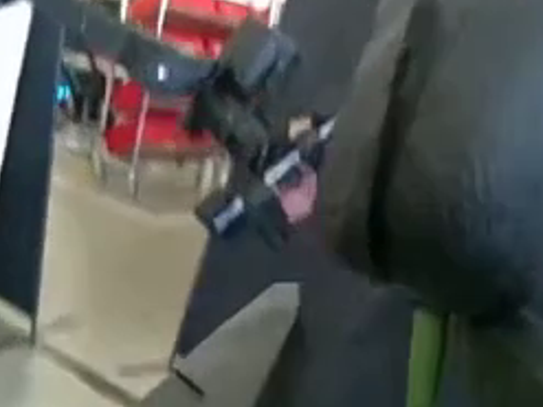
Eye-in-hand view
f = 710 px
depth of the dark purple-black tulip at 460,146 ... 95 millimeters.
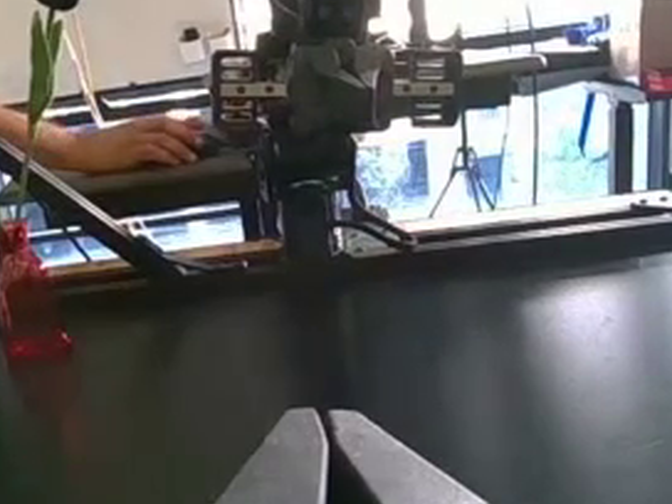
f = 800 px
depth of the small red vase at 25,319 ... 656 millimeters.
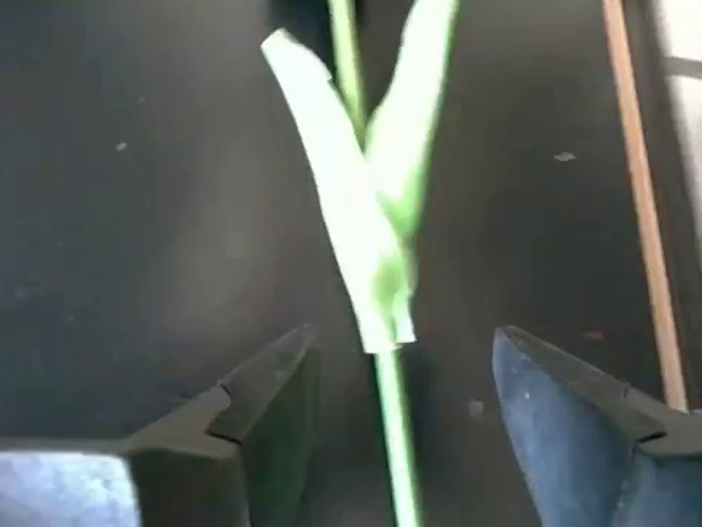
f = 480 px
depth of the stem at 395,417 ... 121 millimeters.
